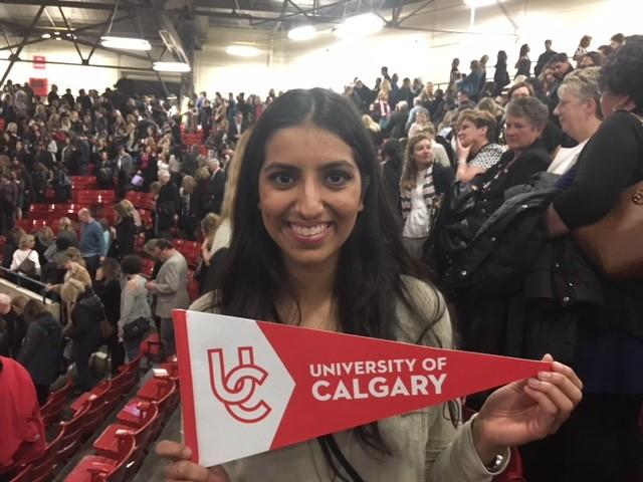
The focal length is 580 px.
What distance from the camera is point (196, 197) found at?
898 cm

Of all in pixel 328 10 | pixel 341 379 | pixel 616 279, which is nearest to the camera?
pixel 341 379

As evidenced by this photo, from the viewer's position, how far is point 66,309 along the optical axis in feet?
23.2

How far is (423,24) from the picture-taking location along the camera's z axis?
17.6m

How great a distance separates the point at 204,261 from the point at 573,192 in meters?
3.36

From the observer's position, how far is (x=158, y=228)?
9.84 meters

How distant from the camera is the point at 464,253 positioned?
6.41 ft

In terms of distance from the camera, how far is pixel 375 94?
1325 centimetres

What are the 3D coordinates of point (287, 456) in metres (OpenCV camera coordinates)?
(-0.06, 0.40, 1.06)

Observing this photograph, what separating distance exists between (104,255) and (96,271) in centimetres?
89

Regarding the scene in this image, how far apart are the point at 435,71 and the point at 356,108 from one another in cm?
1701

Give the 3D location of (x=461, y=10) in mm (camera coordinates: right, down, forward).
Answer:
(4024, -6621, 16562)

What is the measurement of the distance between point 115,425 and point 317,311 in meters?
3.92

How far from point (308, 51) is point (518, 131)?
19913 millimetres

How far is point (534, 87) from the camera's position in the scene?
6629mm

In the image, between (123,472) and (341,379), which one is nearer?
(341,379)

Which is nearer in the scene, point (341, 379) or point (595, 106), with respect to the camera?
point (341, 379)

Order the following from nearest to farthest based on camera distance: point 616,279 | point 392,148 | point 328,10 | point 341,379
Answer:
1. point 341,379
2. point 616,279
3. point 392,148
4. point 328,10

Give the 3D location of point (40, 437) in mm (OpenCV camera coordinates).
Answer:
(-1874, 1311, 3850)

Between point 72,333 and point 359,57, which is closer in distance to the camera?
point 72,333

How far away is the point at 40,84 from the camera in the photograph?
22.6 meters

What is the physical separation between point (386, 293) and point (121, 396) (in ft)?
18.1

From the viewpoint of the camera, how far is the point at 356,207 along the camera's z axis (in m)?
1.10
